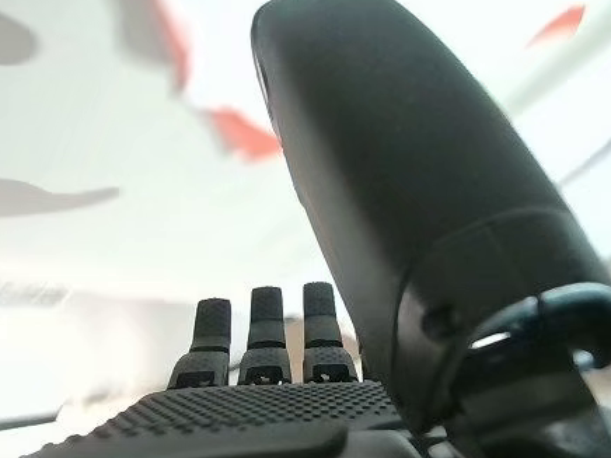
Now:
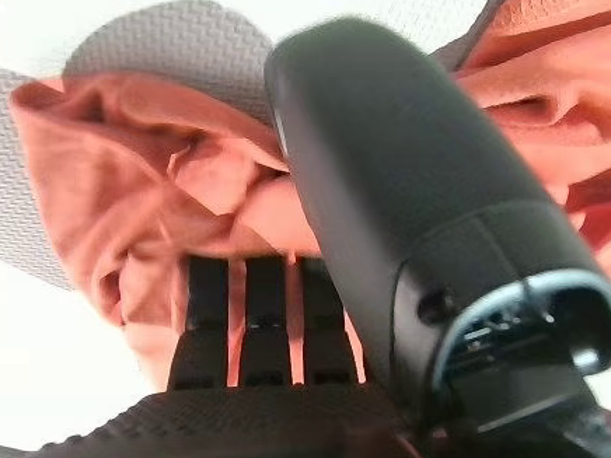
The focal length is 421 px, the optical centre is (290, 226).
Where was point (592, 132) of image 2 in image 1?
out of view
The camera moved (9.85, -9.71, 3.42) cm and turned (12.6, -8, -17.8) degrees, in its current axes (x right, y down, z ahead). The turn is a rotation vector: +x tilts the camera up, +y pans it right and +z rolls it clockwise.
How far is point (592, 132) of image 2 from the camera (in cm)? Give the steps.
Match in image 1: out of view, so can't triangulate
Depth ≈ 9.7 cm
